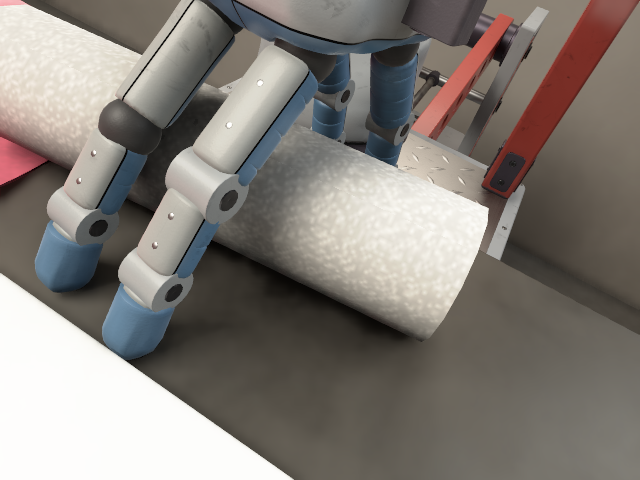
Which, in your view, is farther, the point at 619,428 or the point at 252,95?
the point at 619,428

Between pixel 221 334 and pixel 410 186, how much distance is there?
8.5 centimetres

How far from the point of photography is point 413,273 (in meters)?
0.151

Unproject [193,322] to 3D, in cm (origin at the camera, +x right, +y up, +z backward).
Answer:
(-4.5, -3.0, -16.7)

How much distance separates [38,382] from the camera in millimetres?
132

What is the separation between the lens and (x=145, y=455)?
0.125m

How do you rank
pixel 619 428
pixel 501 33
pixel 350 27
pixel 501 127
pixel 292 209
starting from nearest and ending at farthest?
pixel 350 27 → pixel 292 209 → pixel 619 428 → pixel 501 33 → pixel 501 127

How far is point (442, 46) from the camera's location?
49.65 inches

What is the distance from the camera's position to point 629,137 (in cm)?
116.5

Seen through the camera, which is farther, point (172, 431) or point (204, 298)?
point (204, 298)

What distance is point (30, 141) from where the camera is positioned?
181 mm

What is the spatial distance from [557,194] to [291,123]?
4.497 feet

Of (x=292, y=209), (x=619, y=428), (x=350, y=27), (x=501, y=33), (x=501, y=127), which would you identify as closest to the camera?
(x=350, y=27)

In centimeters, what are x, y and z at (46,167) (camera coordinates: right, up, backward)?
(-12.1, 3.2, -20.5)

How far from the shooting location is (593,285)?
141.8 centimetres

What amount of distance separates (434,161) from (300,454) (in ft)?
1.405

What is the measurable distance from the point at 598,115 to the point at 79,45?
1.294 m

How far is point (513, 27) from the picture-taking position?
2.707 ft

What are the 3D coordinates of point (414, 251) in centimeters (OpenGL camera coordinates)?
(3.1, -0.4, -15.1)

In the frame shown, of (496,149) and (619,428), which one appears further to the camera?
(496,149)

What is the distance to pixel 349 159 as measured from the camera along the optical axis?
16.4 centimetres

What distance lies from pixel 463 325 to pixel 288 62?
0.128 metres

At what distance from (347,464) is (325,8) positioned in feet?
0.434
